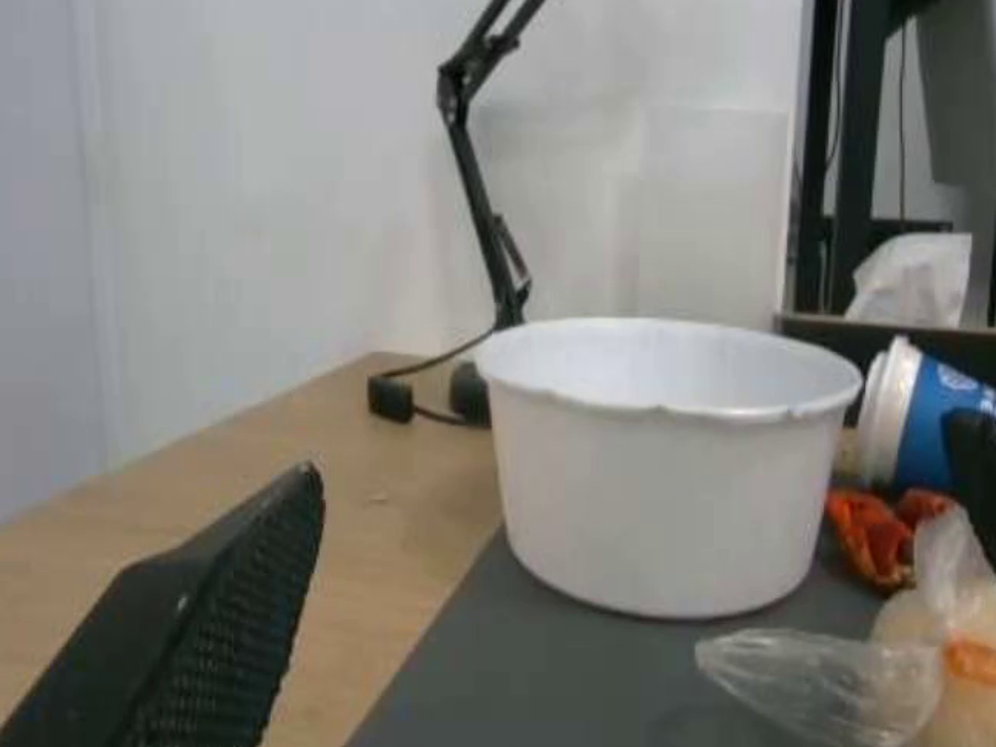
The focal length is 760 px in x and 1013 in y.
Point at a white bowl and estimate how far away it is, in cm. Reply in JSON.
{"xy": [666, 448], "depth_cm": 36.1}
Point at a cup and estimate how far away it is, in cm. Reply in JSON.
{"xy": [912, 391], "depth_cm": 52.8}
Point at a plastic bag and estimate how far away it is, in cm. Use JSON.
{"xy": [947, 698], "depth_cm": 27.0}
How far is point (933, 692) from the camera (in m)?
0.27
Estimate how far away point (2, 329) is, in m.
0.91
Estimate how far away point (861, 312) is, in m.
0.76
